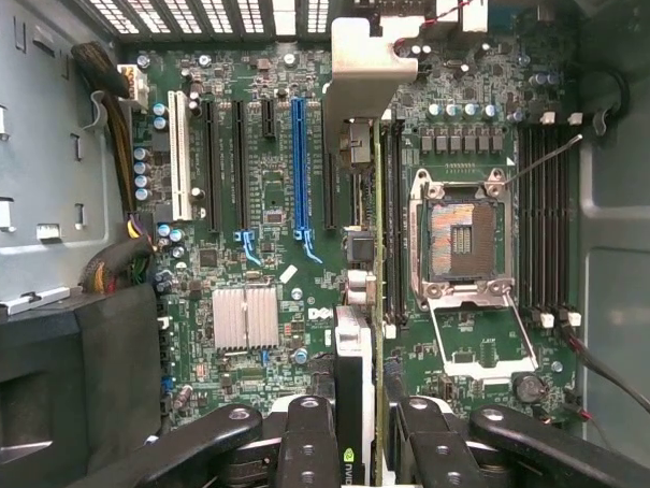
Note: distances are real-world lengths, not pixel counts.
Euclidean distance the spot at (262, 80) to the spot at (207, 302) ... 16 centimeters.
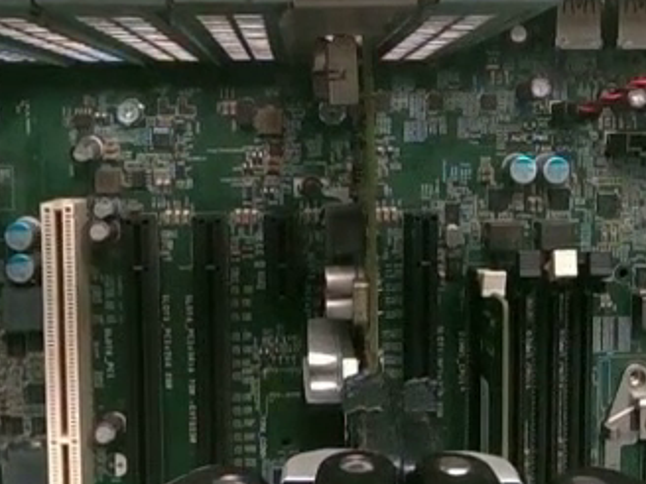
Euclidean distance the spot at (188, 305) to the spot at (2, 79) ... 8 centimeters.
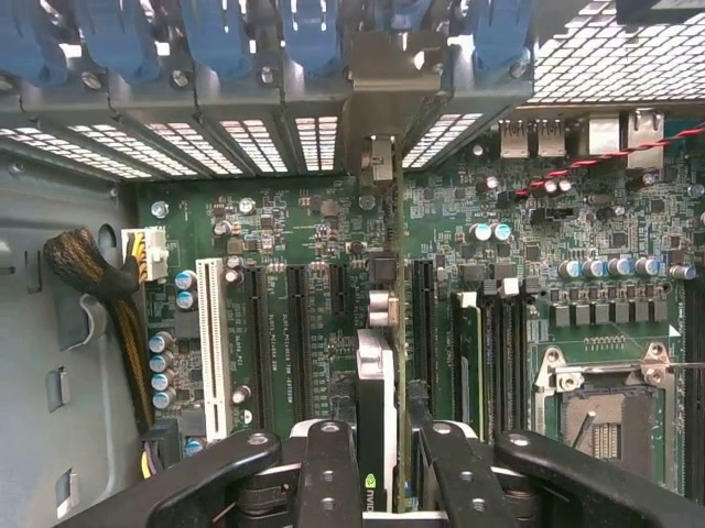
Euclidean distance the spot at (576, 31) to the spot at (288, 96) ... 8 centimeters.
